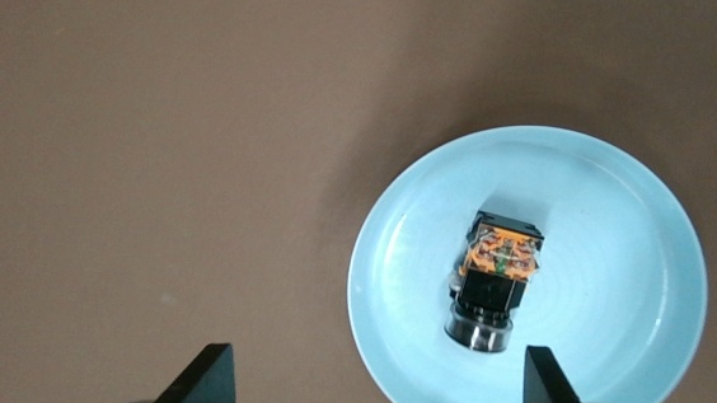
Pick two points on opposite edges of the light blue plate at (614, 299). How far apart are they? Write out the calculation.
Real size ≈ 18.5 cm
Edge pixels: (358, 344), (693, 230)
Size in pixels = √((693 - 358)² + (344 - 230)²) = 354 px
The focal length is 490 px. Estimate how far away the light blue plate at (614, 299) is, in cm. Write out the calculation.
Distance = focal length × real size / size in pixels = 490 × 18.5 / 354 = 25.6 cm
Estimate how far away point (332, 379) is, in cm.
30.1
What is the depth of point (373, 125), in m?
0.268
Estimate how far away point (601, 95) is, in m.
0.253
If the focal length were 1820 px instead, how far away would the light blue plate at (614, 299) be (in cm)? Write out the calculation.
Distance = focal length × real size / size in pixels = 1820 × 18.5 / 354 = 95.1 cm
